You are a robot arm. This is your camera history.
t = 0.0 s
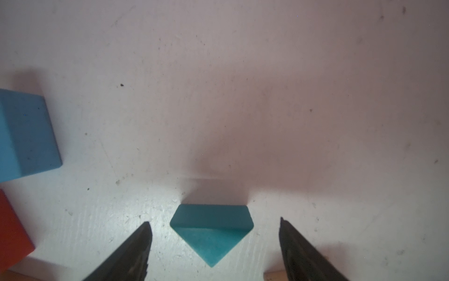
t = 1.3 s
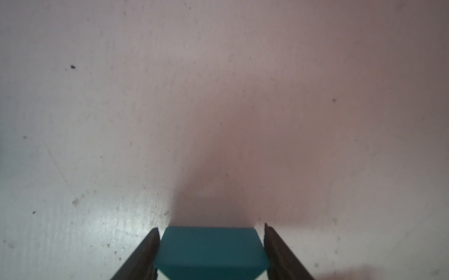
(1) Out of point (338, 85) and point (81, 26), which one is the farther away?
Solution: point (338, 85)
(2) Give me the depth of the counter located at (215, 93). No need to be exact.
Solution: ~100 mm
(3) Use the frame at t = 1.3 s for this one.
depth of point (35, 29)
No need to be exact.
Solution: ~86 mm
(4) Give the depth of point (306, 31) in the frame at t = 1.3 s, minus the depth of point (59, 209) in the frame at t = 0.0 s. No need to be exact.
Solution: -33 mm
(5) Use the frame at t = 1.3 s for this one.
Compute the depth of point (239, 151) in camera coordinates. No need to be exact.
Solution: ~105 mm
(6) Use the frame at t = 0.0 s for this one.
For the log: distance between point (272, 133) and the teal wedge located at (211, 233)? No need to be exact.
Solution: ~83 mm
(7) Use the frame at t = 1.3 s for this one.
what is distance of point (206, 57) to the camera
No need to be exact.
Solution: ~97 mm
